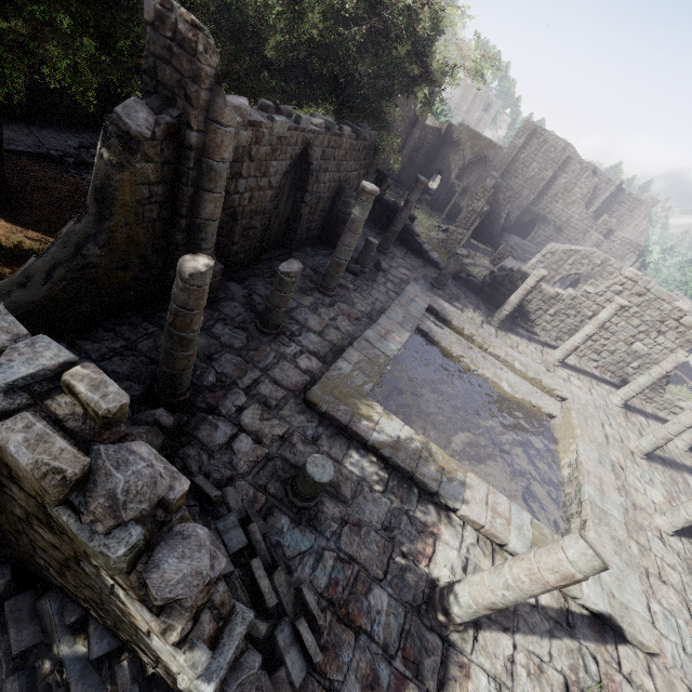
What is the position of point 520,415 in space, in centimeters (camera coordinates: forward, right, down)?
(1305, 658, 263)

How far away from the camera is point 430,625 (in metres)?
6.19

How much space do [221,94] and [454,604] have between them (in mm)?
10016

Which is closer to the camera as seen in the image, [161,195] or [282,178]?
[161,195]

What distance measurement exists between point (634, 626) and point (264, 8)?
23.2m

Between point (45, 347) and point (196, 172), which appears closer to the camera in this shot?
point (45, 347)

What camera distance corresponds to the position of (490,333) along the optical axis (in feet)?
52.1

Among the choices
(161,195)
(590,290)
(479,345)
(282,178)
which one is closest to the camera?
(161,195)

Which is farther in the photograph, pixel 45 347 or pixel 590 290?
pixel 590 290

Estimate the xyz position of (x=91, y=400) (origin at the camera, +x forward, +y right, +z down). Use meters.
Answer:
(2.52, -1.86, 0.40)

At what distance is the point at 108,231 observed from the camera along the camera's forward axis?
6602 mm

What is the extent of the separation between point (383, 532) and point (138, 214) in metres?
8.08

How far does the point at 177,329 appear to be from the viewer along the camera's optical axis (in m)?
5.90

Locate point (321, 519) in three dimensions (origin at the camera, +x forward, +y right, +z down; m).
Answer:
(6.76, -0.48, 3.39)

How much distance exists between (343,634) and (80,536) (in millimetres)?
4937

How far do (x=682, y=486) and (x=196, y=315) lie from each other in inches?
749

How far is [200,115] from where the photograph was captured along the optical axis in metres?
6.33

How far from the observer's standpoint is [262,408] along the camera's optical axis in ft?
26.5

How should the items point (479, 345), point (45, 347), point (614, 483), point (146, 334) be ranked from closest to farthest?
point (45, 347), point (146, 334), point (614, 483), point (479, 345)

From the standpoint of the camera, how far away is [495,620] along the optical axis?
6.79 m

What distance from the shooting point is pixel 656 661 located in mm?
7711

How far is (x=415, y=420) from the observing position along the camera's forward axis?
10.3 m

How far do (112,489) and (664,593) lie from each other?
535 inches
